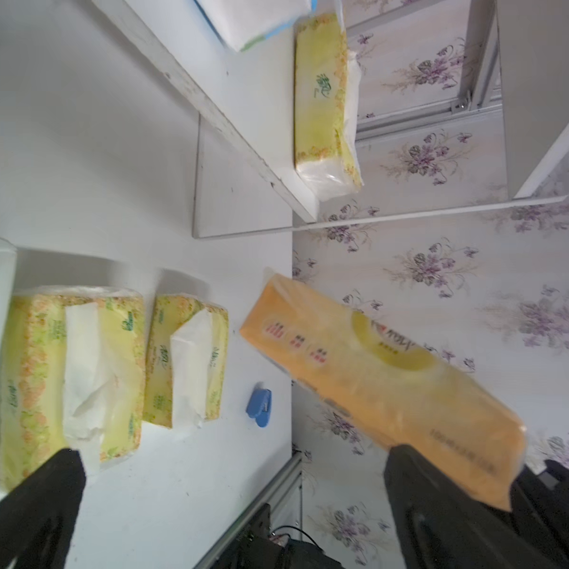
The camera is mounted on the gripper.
Input: What's the minimum gripper opening that fits around the pale yellow tissue pack at column 409, row 399? Answer in mm.
Output: The pale yellow tissue pack at column 409, row 399: about 43 mm.
Input: distance camera the pale yellow tissue pack at column 409, row 399
Answer in mm.
Output: 131 mm from the camera.
